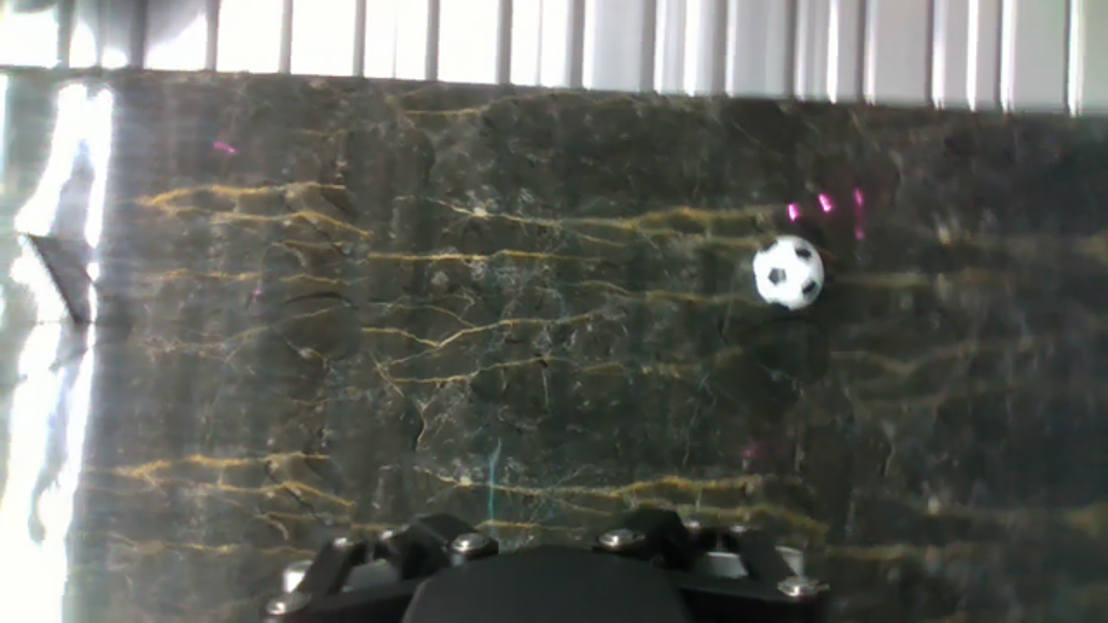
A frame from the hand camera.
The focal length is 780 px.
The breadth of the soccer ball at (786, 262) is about 1.3 in.
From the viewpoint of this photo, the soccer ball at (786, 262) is 15.8 in away.
